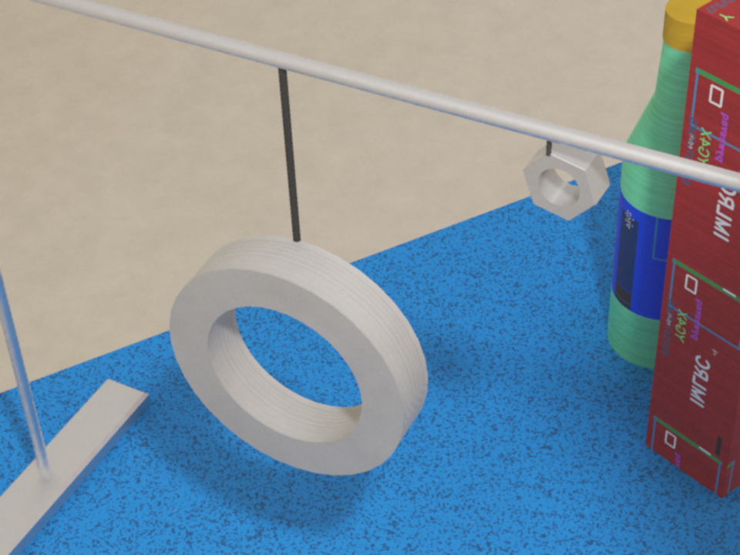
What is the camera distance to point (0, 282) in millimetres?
772

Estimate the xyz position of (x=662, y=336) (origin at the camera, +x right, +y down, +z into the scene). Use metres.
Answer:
(0.156, 0.031, 0.827)

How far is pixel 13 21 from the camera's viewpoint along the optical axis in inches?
114.79

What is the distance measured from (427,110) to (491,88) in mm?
129

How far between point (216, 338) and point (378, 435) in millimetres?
85

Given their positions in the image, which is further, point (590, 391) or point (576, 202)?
point (590, 391)

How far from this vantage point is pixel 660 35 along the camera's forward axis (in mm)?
2803

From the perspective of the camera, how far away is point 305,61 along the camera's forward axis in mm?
583

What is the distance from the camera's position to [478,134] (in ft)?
8.502

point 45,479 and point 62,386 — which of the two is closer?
point 45,479

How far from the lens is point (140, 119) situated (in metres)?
2.660

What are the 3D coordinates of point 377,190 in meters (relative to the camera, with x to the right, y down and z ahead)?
(0.012, -0.140, 2.487)

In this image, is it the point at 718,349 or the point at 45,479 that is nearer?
the point at 718,349

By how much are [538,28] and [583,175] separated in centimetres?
233.2

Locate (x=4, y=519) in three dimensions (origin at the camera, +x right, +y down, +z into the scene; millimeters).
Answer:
(-199, 132, 845)

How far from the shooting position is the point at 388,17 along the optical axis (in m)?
2.881

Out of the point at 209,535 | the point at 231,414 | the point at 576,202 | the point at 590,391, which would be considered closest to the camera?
the point at 576,202

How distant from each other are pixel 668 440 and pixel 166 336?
0.316 metres

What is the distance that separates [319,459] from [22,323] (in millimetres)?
1655

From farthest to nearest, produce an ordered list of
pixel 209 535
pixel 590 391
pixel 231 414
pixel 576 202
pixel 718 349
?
pixel 590 391, pixel 209 535, pixel 718 349, pixel 231 414, pixel 576 202

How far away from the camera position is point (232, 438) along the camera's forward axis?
901 mm

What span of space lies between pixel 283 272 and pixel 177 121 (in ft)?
6.748

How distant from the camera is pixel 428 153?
2556 millimetres
